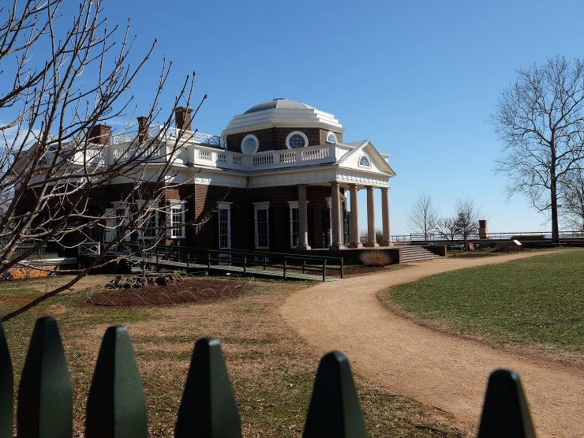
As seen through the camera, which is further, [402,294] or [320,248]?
[320,248]

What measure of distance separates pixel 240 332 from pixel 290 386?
389 centimetres

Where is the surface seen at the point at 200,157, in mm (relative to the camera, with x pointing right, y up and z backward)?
(-4950, 3316, -29467)

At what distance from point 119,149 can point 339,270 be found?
12003mm

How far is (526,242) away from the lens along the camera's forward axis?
140ft

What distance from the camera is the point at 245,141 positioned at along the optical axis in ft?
112

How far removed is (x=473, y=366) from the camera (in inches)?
330

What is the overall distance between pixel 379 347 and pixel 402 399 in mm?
3151

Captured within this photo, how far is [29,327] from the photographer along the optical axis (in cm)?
1143

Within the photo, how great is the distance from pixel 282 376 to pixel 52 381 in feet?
20.6

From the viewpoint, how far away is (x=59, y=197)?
3713 millimetres

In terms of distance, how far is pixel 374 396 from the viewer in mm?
6816

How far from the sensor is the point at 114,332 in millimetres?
1452

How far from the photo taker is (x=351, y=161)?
3084 centimetres

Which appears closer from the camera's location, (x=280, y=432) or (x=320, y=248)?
(x=280, y=432)

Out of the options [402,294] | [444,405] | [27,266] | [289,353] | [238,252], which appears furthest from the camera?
[238,252]

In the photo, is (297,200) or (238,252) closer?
(238,252)

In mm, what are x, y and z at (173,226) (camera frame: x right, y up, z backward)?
(-665, -39, -3069)

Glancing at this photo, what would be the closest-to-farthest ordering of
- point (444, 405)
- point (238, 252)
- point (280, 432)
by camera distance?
point (280, 432), point (444, 405), point (238, 252)

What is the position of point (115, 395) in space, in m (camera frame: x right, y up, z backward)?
(-0.46, -0.46, -1.45)

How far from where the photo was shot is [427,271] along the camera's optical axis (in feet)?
79.4

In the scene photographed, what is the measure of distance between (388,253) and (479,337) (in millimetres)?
18609

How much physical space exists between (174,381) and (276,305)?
7723 mm
